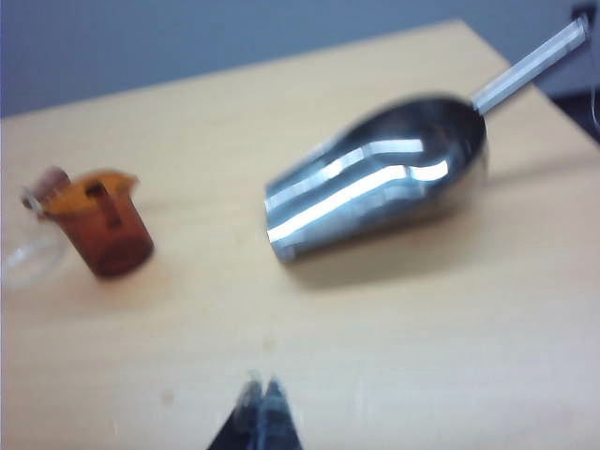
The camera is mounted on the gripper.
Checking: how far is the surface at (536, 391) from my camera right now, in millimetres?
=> Depth: 203mm.
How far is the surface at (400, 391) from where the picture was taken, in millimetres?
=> 216mm or so.
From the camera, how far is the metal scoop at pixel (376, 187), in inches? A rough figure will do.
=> It's roughly 12in from the lens.
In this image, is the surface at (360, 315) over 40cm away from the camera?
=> no
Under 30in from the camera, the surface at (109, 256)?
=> yes
